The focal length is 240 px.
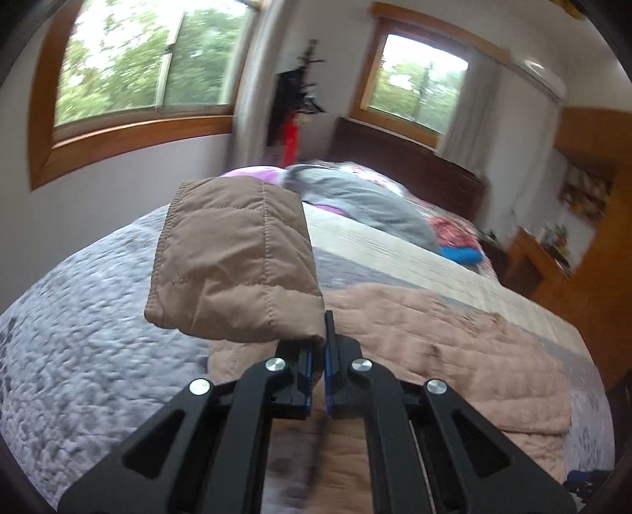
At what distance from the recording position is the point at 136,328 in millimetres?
261

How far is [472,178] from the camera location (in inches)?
85.21

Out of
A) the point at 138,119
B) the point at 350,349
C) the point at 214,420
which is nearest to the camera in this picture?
the point at 214,420

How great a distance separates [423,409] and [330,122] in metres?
2.825

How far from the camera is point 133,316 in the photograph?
27.3 cm

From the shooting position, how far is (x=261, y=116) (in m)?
1.585

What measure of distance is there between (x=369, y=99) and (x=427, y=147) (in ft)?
2.794

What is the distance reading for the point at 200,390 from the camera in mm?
63

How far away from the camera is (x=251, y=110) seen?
1.466 m

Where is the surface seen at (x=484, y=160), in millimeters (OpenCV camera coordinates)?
(1864, -1130, 2096)

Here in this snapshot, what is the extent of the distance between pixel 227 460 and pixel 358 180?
3.498 feet

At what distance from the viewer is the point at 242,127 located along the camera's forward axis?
1529 millimetres

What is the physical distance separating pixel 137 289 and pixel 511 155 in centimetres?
324.9

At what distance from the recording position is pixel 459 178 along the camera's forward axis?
87.34 inches

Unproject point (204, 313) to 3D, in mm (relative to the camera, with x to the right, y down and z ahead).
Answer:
(-52, 24, 101)

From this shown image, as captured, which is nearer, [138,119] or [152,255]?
[152,255]

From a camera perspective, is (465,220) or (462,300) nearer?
(462,300)
